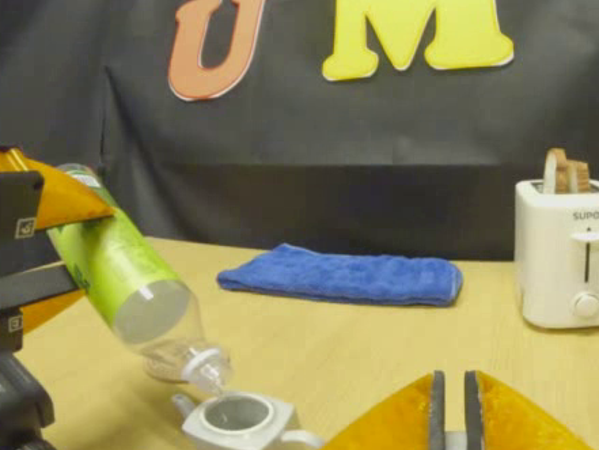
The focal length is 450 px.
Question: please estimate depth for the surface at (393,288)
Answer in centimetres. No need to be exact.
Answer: 60 cm

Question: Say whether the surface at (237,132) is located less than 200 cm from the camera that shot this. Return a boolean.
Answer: true

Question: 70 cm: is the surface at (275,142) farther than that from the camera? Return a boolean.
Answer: true

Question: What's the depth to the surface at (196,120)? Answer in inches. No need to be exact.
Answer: 41 in

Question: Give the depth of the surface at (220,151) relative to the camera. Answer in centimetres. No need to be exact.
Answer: 100 cm

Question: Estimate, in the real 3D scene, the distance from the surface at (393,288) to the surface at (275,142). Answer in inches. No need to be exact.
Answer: 18 in

